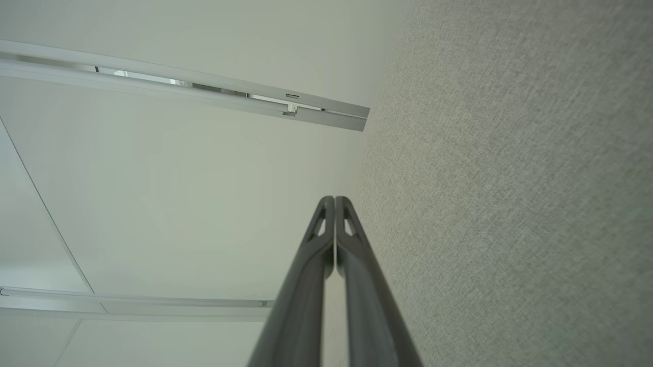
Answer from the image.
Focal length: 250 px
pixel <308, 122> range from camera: 731 millimetres
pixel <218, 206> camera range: 884 millimetres
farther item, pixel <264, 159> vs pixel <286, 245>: pixel <286, 245>
